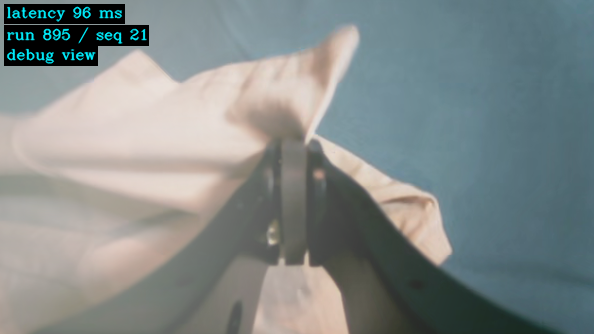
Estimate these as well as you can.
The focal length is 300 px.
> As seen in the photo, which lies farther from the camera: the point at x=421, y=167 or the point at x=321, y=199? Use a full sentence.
Seen from the camera, of the point at x=421, y=167 and the point at x=321, y=199 the further one is the point at x=421, y=167.
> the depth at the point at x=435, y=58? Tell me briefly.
The point at x=435, y=58 is at a depth of 18.9 cm.
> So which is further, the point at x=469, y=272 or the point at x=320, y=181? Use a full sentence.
From the camera's viewpoint, the farther of the point at x=469, y=272 and the point at x=320, y=181 is the point at x=469, y=272.
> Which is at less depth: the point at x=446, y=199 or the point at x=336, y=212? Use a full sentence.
Comparing the point at x=446, y=199 and the point at x=336, y=212, the smaller distance from the camera belongs to the point at x=336, y=212.
